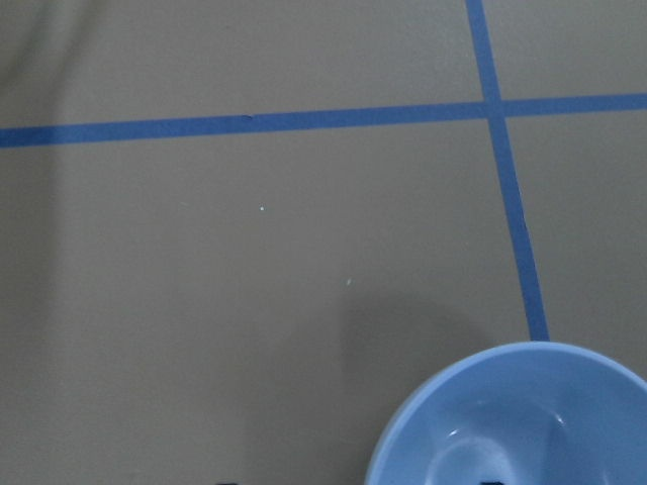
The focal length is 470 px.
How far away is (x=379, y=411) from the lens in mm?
222

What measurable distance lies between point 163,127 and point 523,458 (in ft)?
0.775

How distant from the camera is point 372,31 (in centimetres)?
26.0

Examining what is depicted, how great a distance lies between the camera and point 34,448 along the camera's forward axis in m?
0.205

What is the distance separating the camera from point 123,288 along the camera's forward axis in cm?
22.2

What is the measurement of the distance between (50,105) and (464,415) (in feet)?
0.824

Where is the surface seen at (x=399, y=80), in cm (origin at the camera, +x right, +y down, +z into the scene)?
(4.2, -9.0, 25.6)

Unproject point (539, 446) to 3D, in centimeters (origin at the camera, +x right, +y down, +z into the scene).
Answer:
(10.0, 9.3, 21.7)

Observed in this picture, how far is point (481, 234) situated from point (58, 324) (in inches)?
8.28

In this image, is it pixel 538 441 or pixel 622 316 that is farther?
pixel 622 316

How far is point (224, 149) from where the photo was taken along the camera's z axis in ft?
0.784

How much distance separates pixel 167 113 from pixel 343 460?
0.190 metres

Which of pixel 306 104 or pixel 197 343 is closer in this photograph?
pixel 197 343

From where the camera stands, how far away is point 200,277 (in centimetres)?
22.6

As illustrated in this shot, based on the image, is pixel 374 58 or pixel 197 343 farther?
pixel 374 58

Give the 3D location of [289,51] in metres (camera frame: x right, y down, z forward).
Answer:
(-0.018, -0.104, 0.253)

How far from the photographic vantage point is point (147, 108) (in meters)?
0.239

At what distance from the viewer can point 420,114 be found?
0.830 feet

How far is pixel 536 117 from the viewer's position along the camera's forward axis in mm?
259

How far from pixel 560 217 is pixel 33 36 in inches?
11.43

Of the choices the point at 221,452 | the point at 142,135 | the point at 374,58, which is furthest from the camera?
the point at 374,58

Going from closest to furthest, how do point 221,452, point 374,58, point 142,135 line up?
1. point 221,452
2. point 142,135
3. point 374,58

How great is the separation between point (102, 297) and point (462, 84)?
216 millimetres
